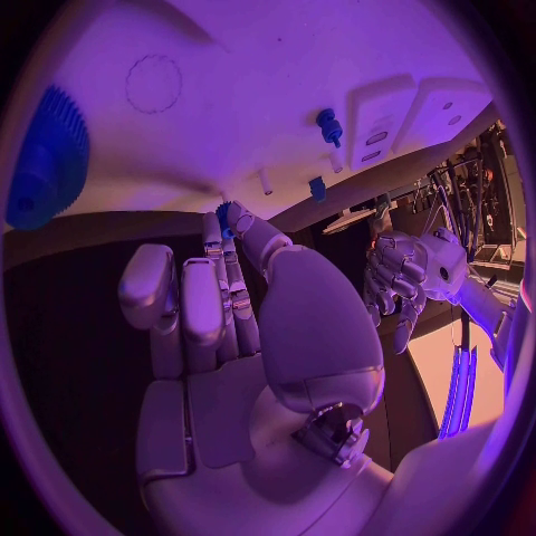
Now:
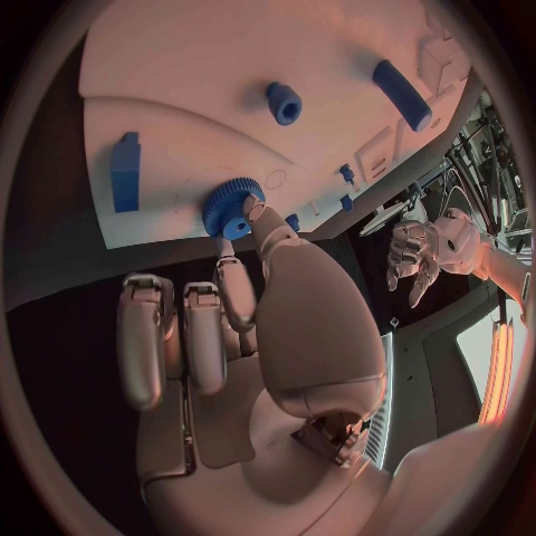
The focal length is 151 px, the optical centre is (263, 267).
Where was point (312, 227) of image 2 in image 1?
[264, 212]
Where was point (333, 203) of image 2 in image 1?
[297, 184]
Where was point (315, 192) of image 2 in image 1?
[268, 151]
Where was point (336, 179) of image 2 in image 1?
[310, 136]
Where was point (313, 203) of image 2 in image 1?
[264, 173]
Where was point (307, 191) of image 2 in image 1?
[252, 143]
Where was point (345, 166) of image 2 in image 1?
[329, 113]
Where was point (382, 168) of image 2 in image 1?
[377, 149]
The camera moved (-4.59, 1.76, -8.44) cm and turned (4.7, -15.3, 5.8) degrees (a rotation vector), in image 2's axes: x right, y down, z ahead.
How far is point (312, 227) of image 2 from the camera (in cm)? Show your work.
In image 1: (264, 212)
Lens distortion: too large to triangulate
Depth ~ 34.3 cm
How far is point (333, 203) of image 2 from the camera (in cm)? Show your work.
In image 1: (297, 184)
Lens distortion: too large to triangulate
Depth ~ 25.8 cm
